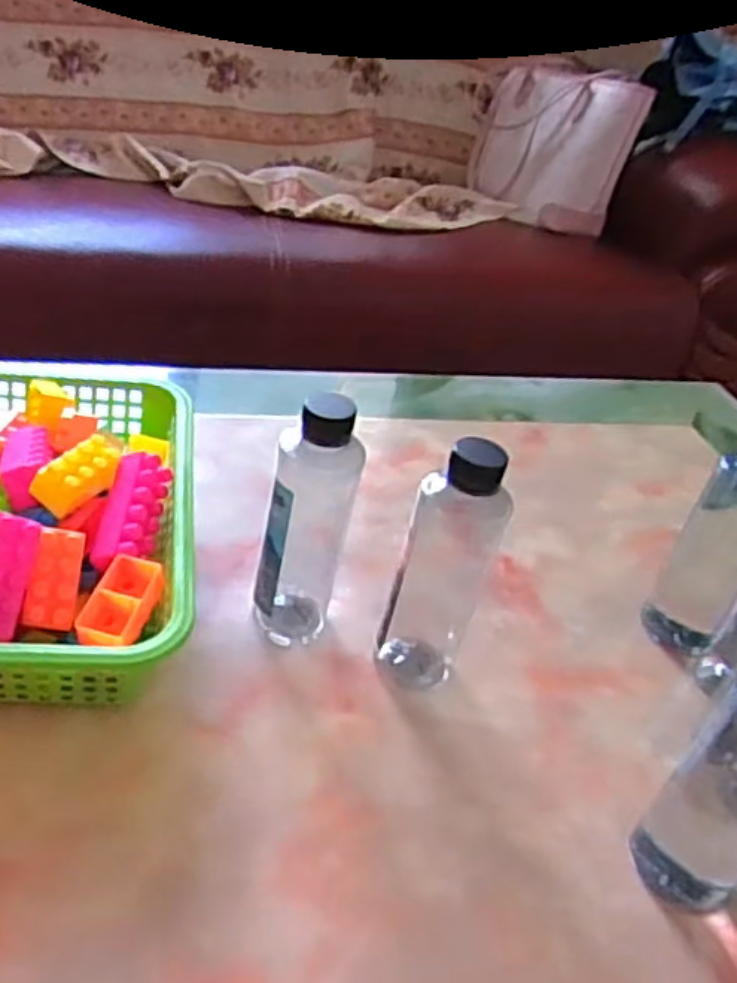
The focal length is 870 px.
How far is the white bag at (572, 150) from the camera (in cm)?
151.6
